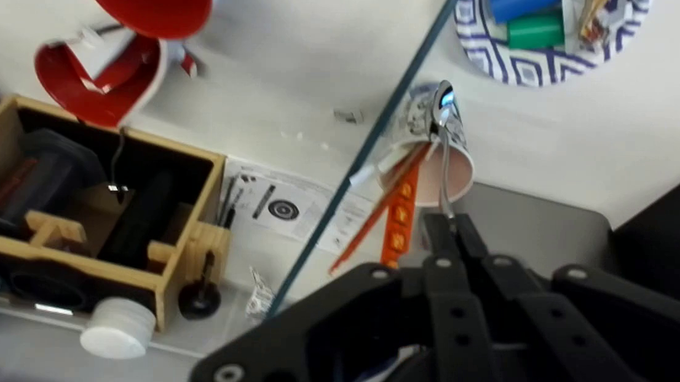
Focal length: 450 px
Work out which of the spot at (618, 187) and the patterned paper cup at (455, 131) is closer to the camera. The patterned paper cup at (455, 131).
For the spot at (468, 245) and the spot at (237, 375), how much farther from the camera is the first? Round it. 2 inches more distance.
Not the pixel distance, the real one: how far is the patterned paper cup at (455, 131) from the spot at (159, 319)? Round it. 15 inches or so.
Need to know the nearer one: the spot at (246, 347) or the spot at (532, 91). It's the spot at (246, 347).
Distance from the spot at (246, 347) to the spot at (468, 245)? Round it. roughly 3 inches
What depth does the camera see the spot at (159, 319) at? Round it. The depth is 20 inches.
